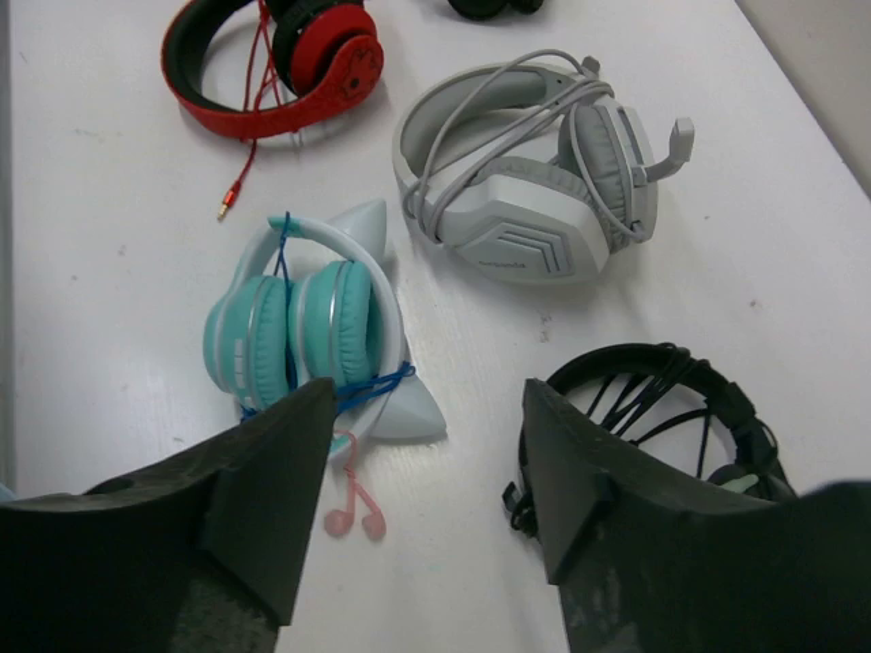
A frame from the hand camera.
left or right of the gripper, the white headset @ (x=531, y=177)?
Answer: I'd say right.
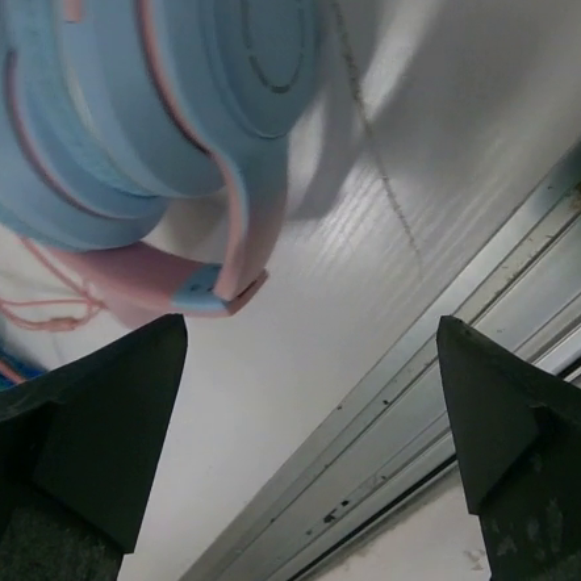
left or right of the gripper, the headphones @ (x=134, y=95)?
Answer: I'd say left.
